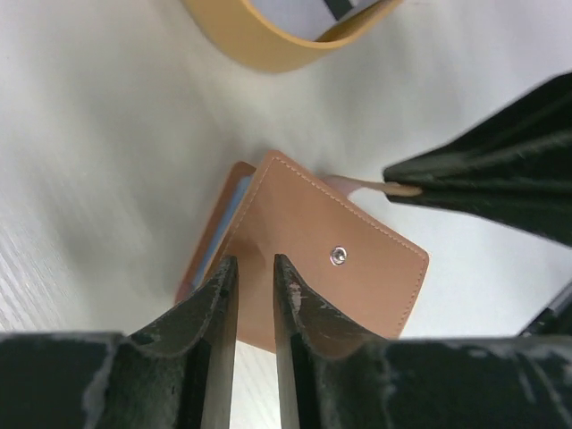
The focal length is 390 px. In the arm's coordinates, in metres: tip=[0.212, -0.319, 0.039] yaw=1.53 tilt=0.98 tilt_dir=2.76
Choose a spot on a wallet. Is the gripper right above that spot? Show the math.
Wallet: at (281, 214)
Where the gripper would land: (246, 261)
Gap right in the image ~ 0.015 m
Gap up in the image ~ 0.020 m
Image right, in the arm's axes = (cos(yaw), sin(yaw)) = (cos(1.53), sin(1.53)) = (0.041, 0.999)
Image up, in the arm's axes = (-sin(yaw), cos(yaw)) = (-0.999, 0.041)
Move = gap right * image right + gap up * image up = 0.015 * (0.041, 0.999) + 0.020 * (-0.999, 0.041) = (-0.019, 0.016) m
New position = tip + move = (0.212, -0.319) + (-0.019, 0.016) = (0.193, -0.303) m
Length of the move = sqrt((-0.019)**2 + 0.016**2) = 0.025 m
Lined up (within 0.02 m)? 0.025 >= 0.02, so no
